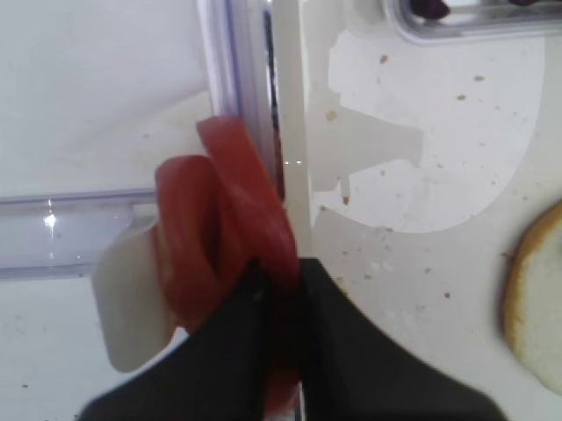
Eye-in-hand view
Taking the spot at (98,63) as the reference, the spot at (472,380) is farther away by 4.1 centimetres.
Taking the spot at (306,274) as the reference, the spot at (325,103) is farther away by 4.6 centimetres.
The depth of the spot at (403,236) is 16.7 centimetres.
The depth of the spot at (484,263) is 17.0 centimetres.
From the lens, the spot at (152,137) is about 15.7 centimetres away.
